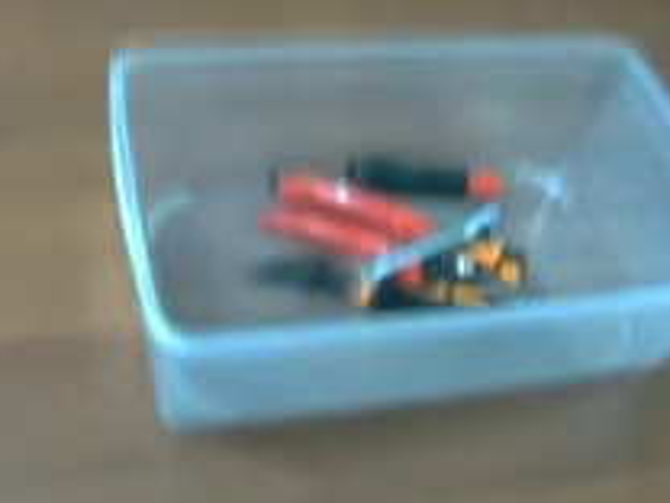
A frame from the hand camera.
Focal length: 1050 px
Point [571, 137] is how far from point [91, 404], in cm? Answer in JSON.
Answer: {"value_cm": 33.6}
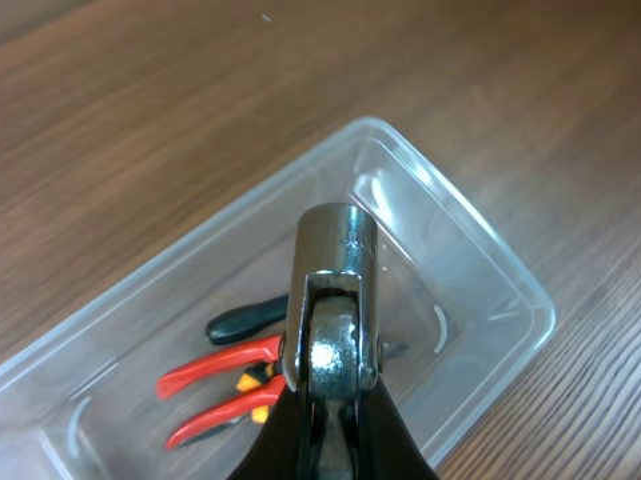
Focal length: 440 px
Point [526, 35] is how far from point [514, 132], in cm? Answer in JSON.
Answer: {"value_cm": 12.9}
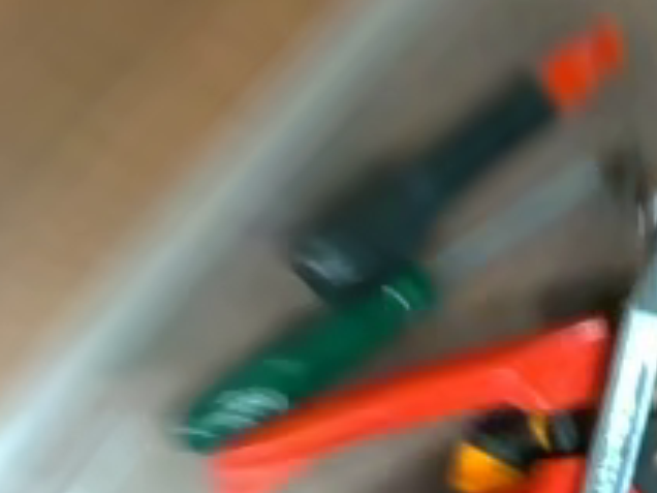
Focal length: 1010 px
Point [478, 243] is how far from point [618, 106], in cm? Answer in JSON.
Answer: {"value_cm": 5.0}
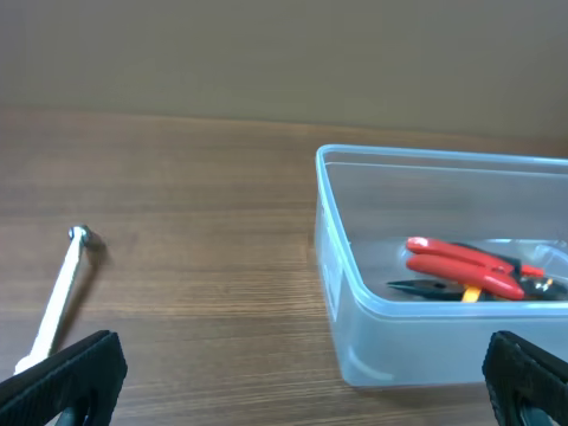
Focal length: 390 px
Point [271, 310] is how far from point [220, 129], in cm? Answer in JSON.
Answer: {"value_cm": 33.7}
